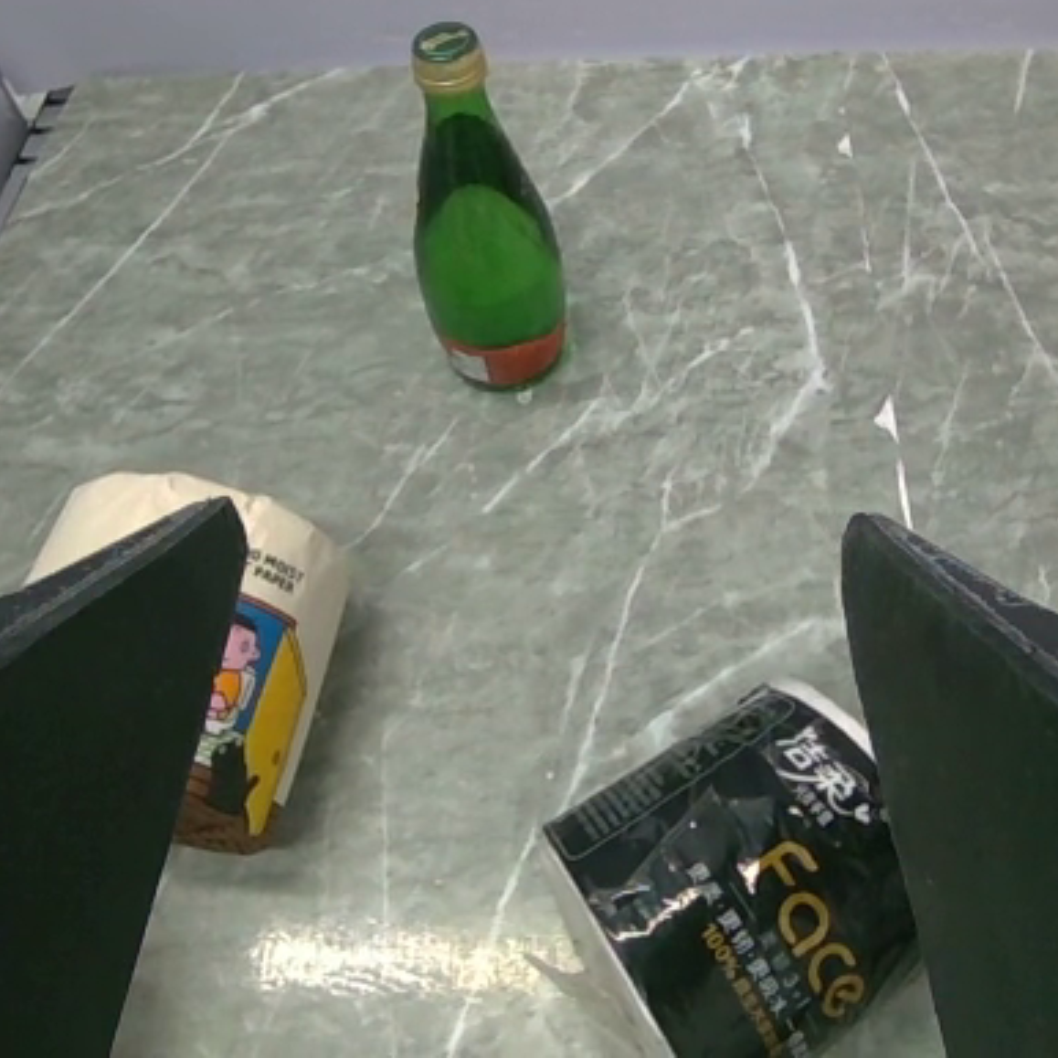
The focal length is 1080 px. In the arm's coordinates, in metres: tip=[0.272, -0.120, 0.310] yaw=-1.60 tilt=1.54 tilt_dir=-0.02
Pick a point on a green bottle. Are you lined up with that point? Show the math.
Green bottle: pixel (483, 234)
Spot straight below the gripper: (580, 895)
Gap right in the image ≈ -0.046 m
Gap up in the image ≈ 0.263 m
Image right, in the arm's axes = (cos(yaw), sin(yaw)) = (cos(-1.60), sin(-1.60)) = (-0.029, -1.000)
Image up, in the arm's axes = (-sin(yaw), cos(yaw)) = (1.000, -0.029)
Move = gap right × image right + gap up × image up = -0.046 × (-0.029, -1.000) + 0.263 × (1.000, -0.029) = (0.264, 0.038) m
New position = tip + move = (0.272, -0.120) + (0.264, 0.038) = (0.536, -0.082) m
Length of the move = √(0.264² + 0.038²) = 0.267 m
Lined up (within 0.02 m)? 0.267 ≥ 0.02, so no
